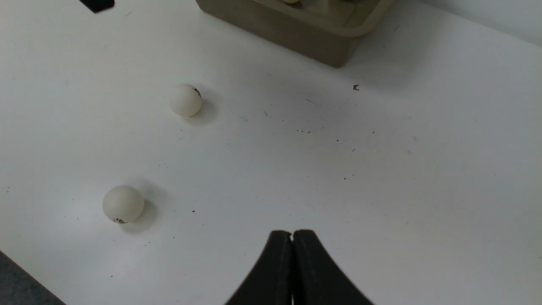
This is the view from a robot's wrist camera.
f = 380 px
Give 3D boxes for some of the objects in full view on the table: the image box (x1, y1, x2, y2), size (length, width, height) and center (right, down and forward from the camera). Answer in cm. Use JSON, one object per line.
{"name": "white ping pong ball", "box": [103, 186, 144, 224], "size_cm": [3.6, 3.5, 3.5], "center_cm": [-15.8, 6.1, 42.2]}
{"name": "white ping pong ball", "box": [170, 84, 202, 117], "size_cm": [3.6, 2.9, 3.6], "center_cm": [-10.5, -5.9, 48.8]}

